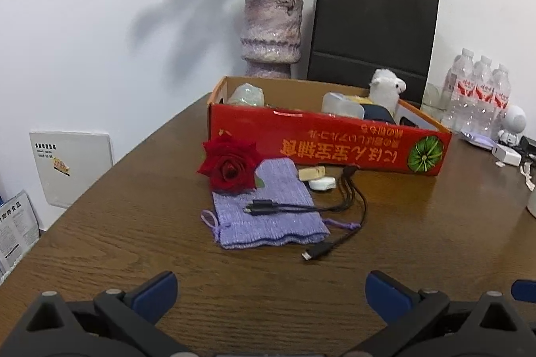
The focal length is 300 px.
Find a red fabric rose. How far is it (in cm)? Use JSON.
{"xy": [231, 169], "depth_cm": 25.7}
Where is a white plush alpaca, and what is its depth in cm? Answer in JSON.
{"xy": [386, 87], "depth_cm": 45.6}
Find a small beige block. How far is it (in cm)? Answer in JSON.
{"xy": [311, 172], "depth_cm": 30.4}
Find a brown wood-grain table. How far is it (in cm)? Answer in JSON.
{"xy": [126, 236], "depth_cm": 22.3}
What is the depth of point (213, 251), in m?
0.221
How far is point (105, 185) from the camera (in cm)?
28.4
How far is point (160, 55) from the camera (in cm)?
66.3
